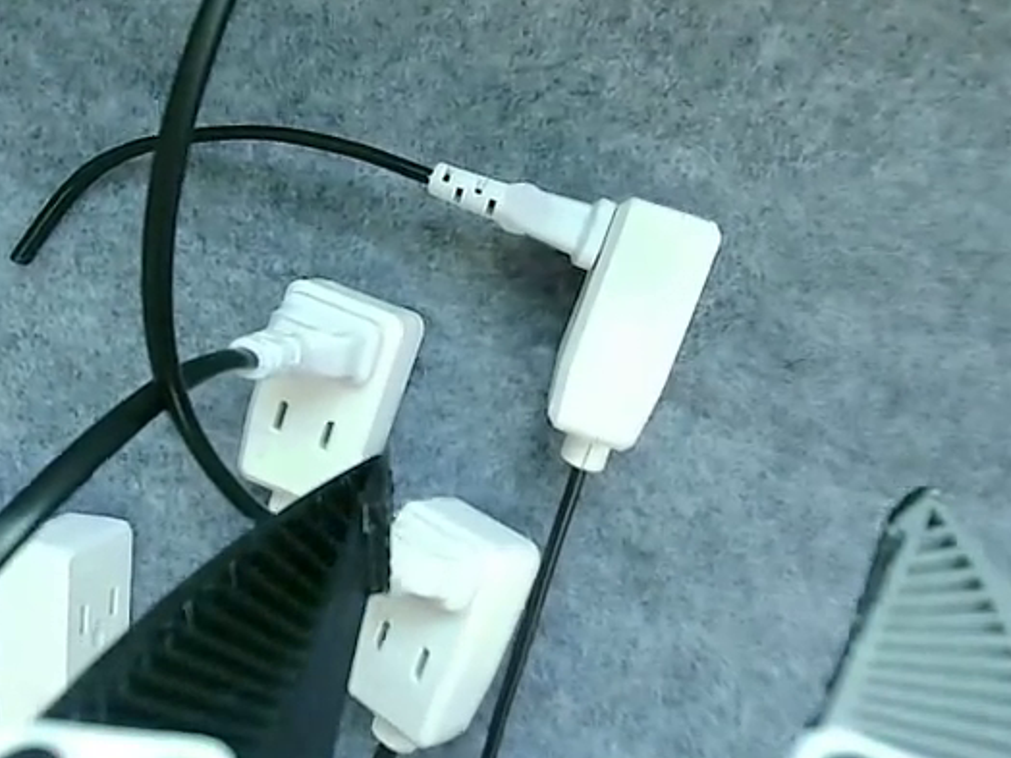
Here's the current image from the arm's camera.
- Width across the plug, please. Round it.
- 2 centimeters
- Distance, the plug near (635, 313) to the grey worktop near (819, 74)? Round it.
- 7 centimeters
- What's the biggest dimension of the plug? Round it.
- 5 centimeters
